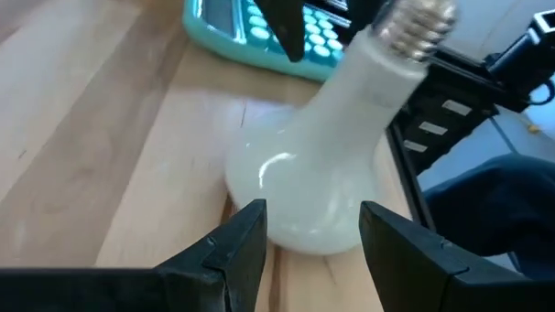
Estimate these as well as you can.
front-most of the black frame rail at x=440, y=113, the spot at x=108, y=227 ... The spot at x=108, y=227
the spot at x=77, y=151 depth (from camera) ... 15 centimetres
the spot at x=234, y=222 to the black frame rail at x=440, y=113 straight line ... 45 centimetres
the spot at x=196, y=209 camera depth ... 16 centimetres
the spot at x=373, y=295 camera depth ... 16 centimetres
depth at the spot at x=234, y=222 ... 8 centimetres
distance camera to the spot at x=279, y=130 ... 15 centimetres
